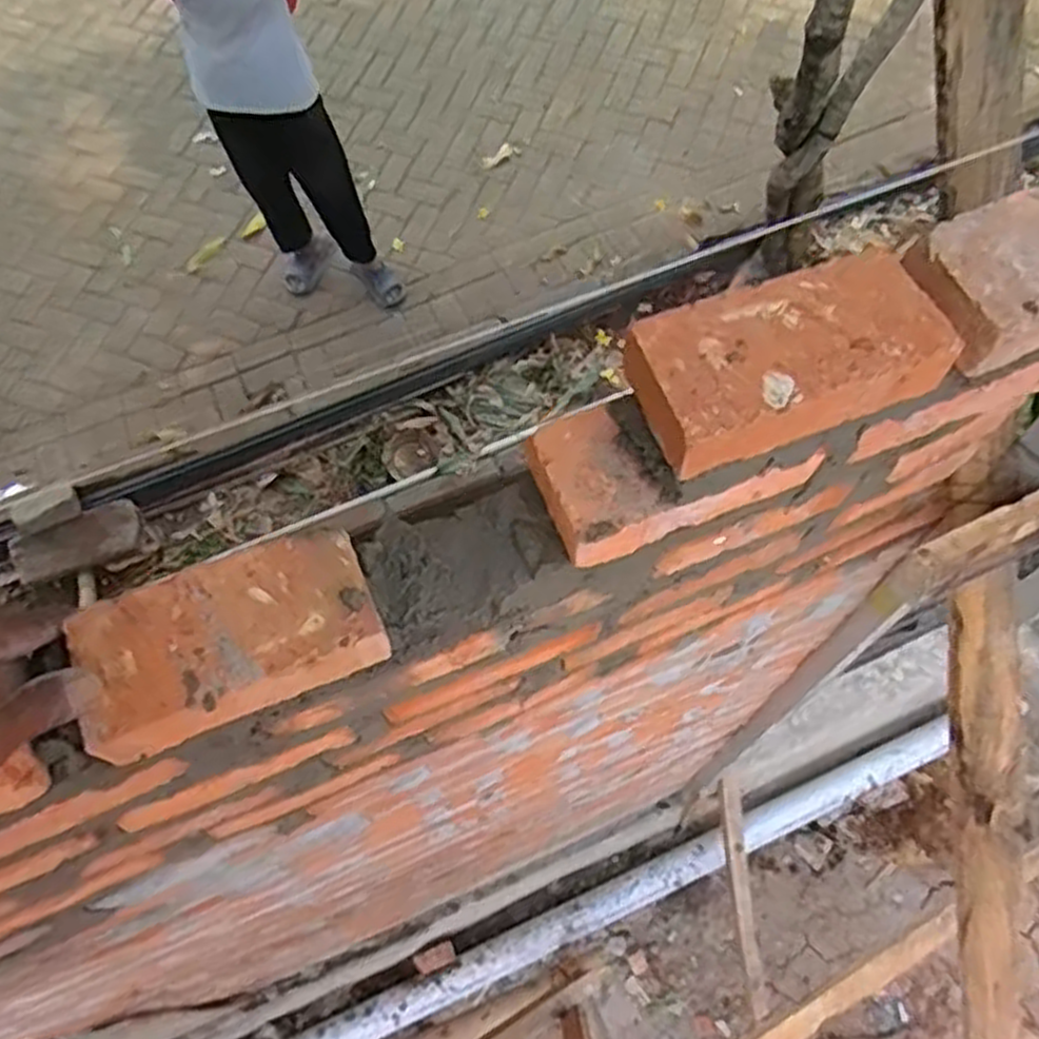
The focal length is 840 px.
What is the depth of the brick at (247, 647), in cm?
45.1
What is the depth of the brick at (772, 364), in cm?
44.9
